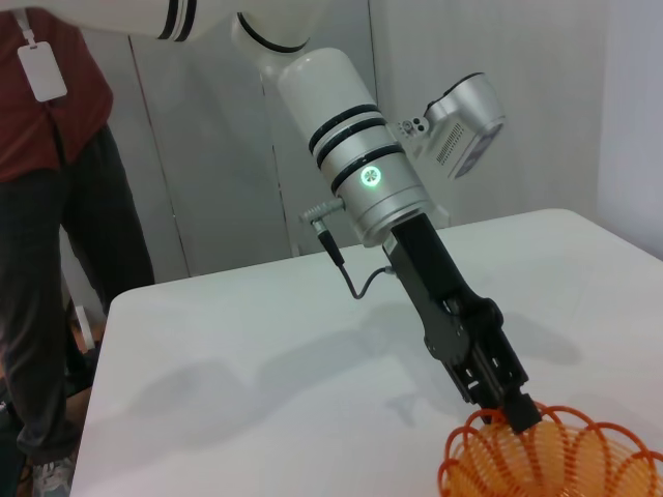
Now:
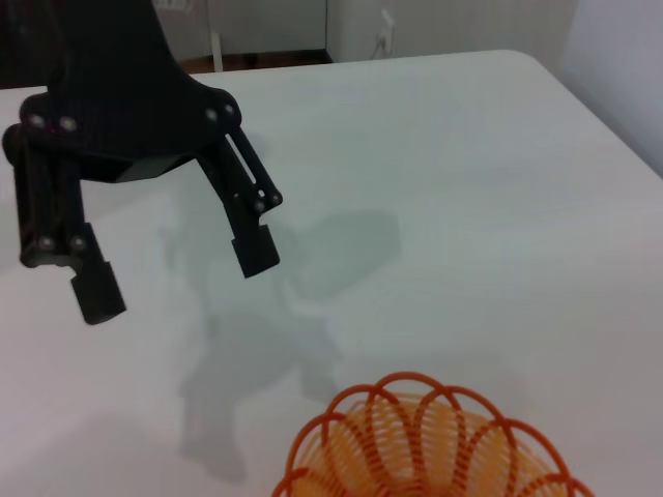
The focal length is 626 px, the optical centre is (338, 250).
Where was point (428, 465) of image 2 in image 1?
[544, 470]
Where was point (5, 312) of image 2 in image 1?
[210, 413]
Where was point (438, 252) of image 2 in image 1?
[524, 347]
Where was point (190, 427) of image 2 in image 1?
[358, 473]
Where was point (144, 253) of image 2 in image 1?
[299, 368]
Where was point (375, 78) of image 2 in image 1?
[448, 239]
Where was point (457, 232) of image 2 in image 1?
[536, 333]
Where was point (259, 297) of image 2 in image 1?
[390, 389]
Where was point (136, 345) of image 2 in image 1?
[306, 426]
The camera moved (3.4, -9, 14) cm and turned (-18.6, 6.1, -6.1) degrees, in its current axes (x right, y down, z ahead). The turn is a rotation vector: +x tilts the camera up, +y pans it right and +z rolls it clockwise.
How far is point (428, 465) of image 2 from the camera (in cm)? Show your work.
Match in image 1: (544, 470)
Lens distortion: small
Corrected for the turn = (544, 470) rotated by (18.6, -6.1, 6.1) degrees = (450, 271)
Disparity in y = 271 - 465 = -194 px
Pixels from centre = 271 - 250 = 21 px
Depth = (focal length × move down - pixels from centre × move ahead) / disparity = (626 × (-9) - 21 × 14) / (-194) = (-5634 - 294) / (-194) = -5928 / (-194) = 30.6 cm
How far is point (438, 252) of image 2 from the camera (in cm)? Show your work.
Match in image 1: (524, 347)
Lens distortion: small
Corrected for the turn = (524, 347) rotated by (18.6, -6.1, 6.1) degrees = (453, 158)
Disparity in y = 158 - 252 = -94 px
Pixels from centre = 158 - 250 = -92 px
Depth = (focal length × move down - pixels from centre × move ahead) / disparity = (626 × (-9) - (-92) × 14) / (-94) = (-5634 - (-1288)) / (-94) = -4346 / (-94) = 46.2 cm
